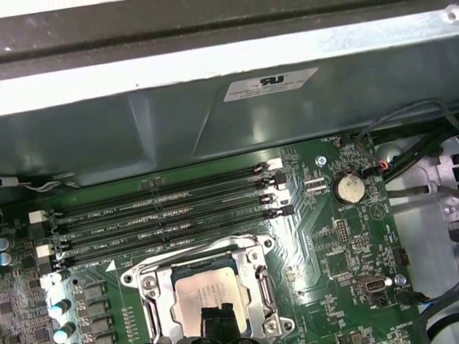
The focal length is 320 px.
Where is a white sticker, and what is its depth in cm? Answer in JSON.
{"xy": [290, 80], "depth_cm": 10.7}
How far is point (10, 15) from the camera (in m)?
0.060
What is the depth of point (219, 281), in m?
0.201
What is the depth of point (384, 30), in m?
0.071
